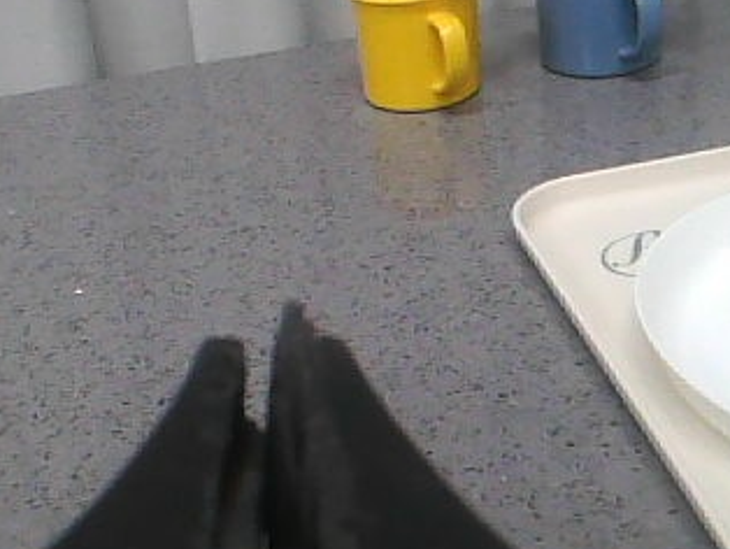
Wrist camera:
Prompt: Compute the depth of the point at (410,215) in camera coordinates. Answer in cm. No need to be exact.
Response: Somewhere near 53 centimetres.

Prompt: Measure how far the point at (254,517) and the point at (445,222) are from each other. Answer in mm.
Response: ~422 millimetres

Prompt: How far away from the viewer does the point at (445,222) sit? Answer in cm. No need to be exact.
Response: 52 centimetres from the camera.

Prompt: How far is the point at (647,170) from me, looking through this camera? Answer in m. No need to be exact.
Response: It's 0.52 metres away.

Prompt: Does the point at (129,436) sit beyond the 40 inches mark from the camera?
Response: no

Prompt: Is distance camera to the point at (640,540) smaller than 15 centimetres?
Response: no

